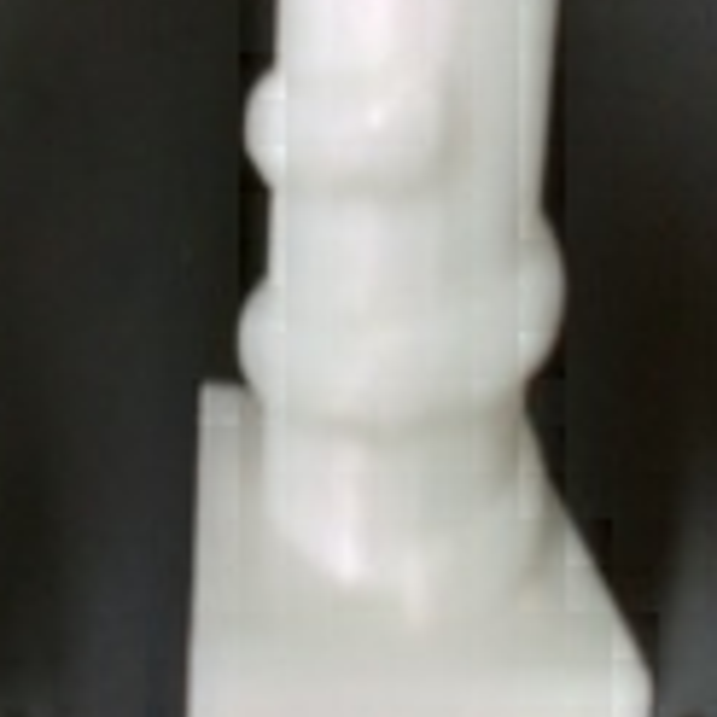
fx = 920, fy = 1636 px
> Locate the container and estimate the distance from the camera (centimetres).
I can't spot any container.
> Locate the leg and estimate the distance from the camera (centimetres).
column 405, row 381, 5.9 cm
